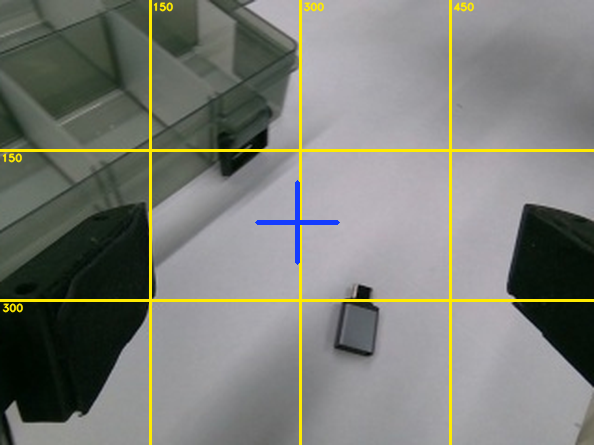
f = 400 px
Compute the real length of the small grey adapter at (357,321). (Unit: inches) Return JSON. {"value_in": 1}
